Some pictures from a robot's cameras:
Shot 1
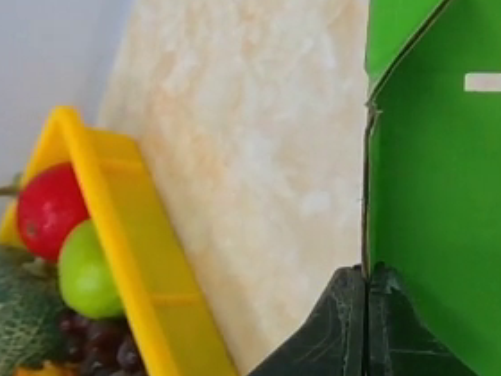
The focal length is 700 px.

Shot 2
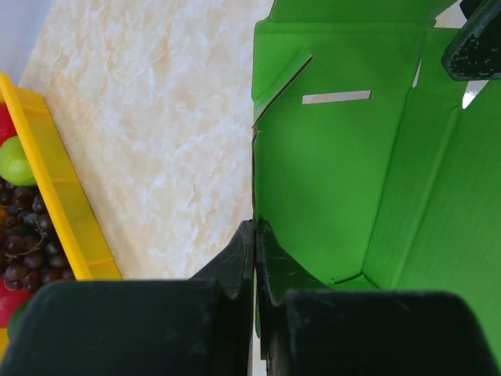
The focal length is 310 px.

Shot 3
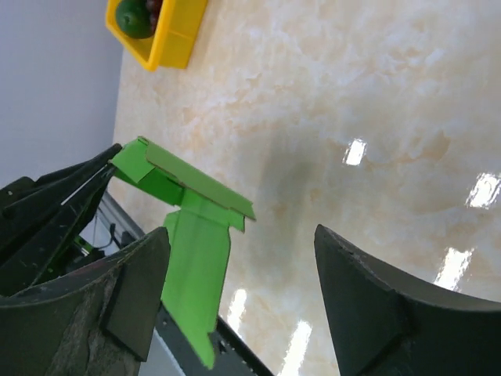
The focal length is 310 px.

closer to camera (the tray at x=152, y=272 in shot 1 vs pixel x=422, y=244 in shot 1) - Pixel x=422, y=244 in shot 1.
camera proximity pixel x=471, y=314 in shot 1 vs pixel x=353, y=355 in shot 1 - Pixel x=353, y=355 in shot 1.
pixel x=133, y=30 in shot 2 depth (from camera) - 0.395 meters.
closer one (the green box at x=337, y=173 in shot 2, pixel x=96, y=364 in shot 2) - Pixel x=96, y=364 in shot 2.
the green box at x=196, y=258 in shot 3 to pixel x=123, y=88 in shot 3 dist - 0.546 meters.
